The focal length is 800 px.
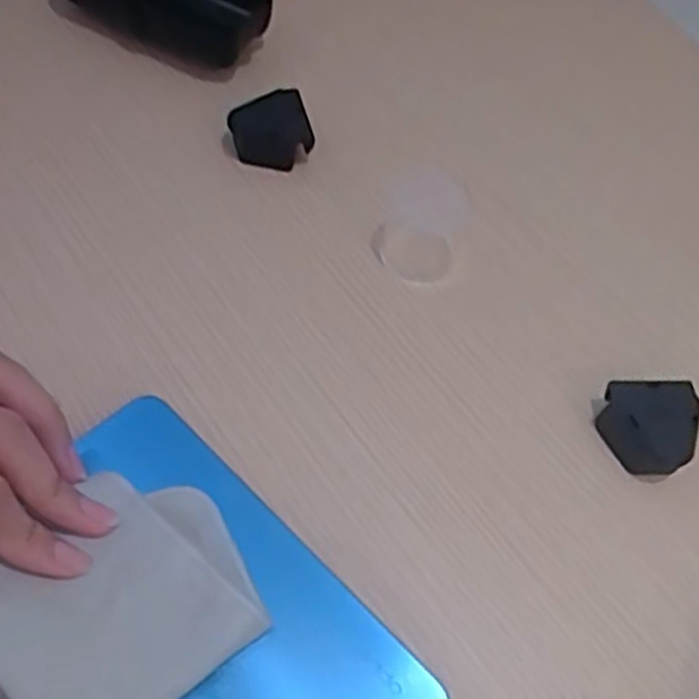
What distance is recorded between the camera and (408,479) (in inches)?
12.32

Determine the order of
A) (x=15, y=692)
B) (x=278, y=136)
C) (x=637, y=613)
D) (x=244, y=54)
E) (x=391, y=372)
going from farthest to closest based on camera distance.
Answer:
(x=244, y=54), (x=278, y=136), (x=391, y=372), (x=637, y=613), (x=15, y=692)

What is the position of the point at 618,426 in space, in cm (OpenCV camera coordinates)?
(10.6, 3.1, 32.3)

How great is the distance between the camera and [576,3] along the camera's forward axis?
468mm

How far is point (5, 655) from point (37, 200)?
0.701 ft

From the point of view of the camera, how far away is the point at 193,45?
43.1cm

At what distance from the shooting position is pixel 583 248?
15.03 inches

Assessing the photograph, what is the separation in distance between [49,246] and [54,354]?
0.194 ft

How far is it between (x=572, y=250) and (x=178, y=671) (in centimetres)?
25.4

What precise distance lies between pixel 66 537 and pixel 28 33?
29.6 centimetres

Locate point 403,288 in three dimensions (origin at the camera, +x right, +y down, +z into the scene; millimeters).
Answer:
(24, -27, 370)

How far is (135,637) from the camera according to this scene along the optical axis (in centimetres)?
24.5

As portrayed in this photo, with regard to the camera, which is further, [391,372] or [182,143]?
[182,143]

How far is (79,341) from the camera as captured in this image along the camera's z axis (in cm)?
32.6

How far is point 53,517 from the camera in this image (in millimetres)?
259

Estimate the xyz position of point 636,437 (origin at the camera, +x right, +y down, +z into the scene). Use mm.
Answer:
(111, 34, 316)

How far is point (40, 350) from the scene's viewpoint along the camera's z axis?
324mm

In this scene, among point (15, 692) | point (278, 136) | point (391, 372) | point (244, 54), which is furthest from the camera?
point (244, 54)

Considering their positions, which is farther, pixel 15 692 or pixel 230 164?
pixel 230 164

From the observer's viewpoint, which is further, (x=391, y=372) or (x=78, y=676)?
(x=391, y=372)

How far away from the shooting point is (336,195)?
0.391 m

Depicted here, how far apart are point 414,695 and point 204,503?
0.098 m

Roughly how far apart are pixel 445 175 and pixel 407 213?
27 millimetres
